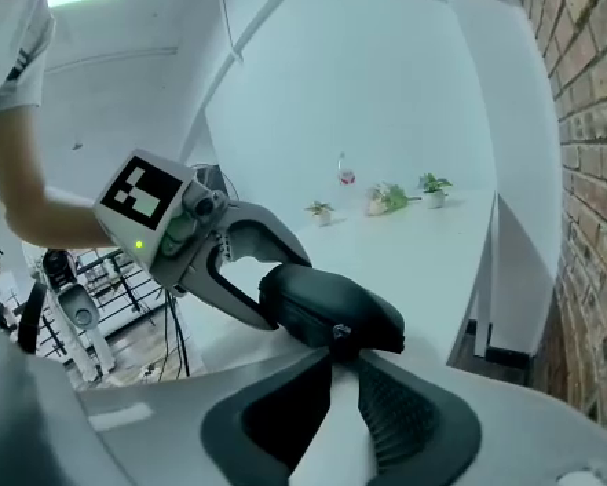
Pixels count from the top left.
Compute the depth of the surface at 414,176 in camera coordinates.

Roughly 67.3 cm.

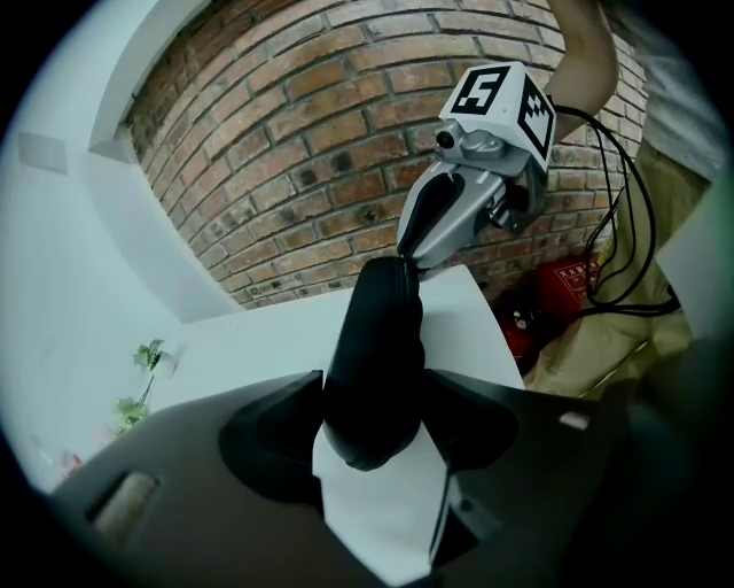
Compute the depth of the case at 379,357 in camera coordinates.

Roughly 10.0 cm.

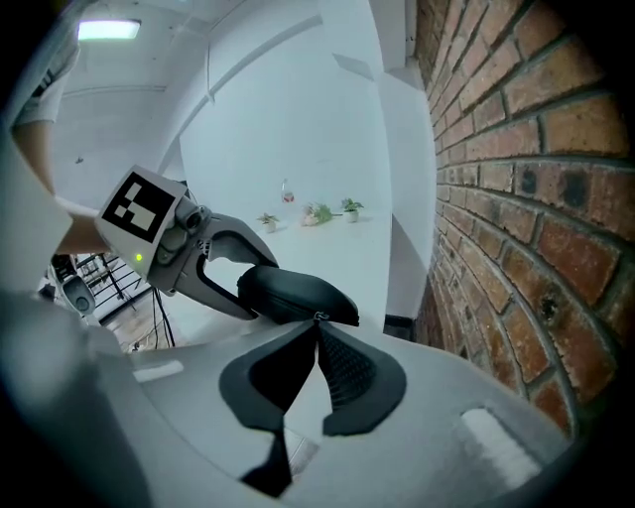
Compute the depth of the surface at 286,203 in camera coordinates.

Roughly 73.7 cm.

